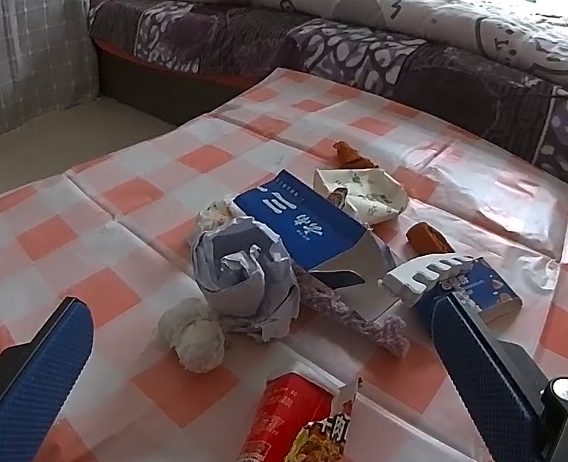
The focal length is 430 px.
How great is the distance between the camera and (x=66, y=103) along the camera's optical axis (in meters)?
1.412

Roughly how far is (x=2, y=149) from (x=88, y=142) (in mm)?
317

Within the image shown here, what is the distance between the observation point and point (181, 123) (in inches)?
51.09

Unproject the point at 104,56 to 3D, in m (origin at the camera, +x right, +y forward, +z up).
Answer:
(-0.672, 1.413, 0.642)

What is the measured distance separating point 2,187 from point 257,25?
848 mm

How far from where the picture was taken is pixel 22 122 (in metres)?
1.292

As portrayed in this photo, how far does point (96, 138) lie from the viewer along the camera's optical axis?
4.250 feet

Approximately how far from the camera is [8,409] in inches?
2.58

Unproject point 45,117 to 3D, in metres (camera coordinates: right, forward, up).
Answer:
(-0.900, 1.406, 0.412)

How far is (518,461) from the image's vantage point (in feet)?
0.223

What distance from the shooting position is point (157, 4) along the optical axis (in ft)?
4.187

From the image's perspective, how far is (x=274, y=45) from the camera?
0.967m

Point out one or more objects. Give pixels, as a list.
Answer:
- torn red snack wrapper (289, 451)
- small blue packet (481, 291)
- white toothed foam strip (426, 275)
- white tissue ball (195, 334)
- blue carton (317, 235)
